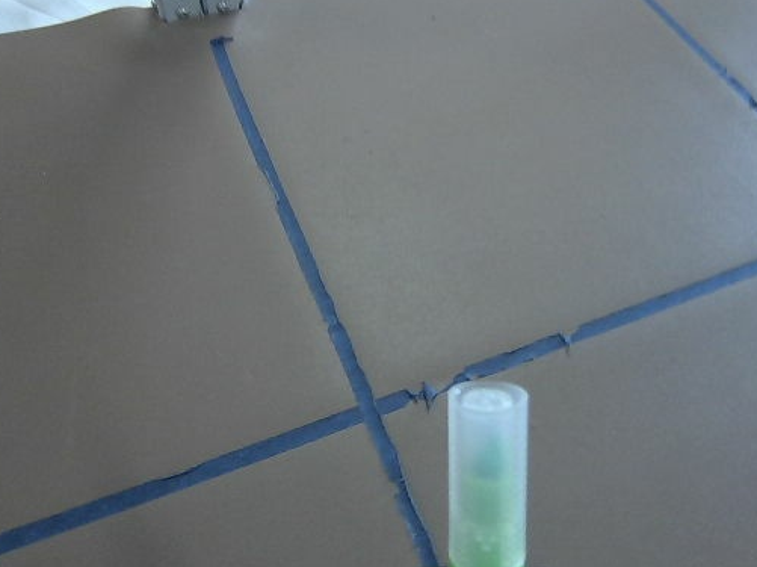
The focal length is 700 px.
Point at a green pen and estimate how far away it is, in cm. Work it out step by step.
Location: (488, 410)
Endpoints: (449, 489), (525, 489)
Size in pixels = 525 - 449 = 76 px
Actual size ≈ 1.6 cm
Distance from the camera = focal length · actual size / size in pixels = 700 · 1.6 / 76 = 14.7 cm
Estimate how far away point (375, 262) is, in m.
0.447
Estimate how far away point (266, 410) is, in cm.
37.6
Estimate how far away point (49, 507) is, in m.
0.335
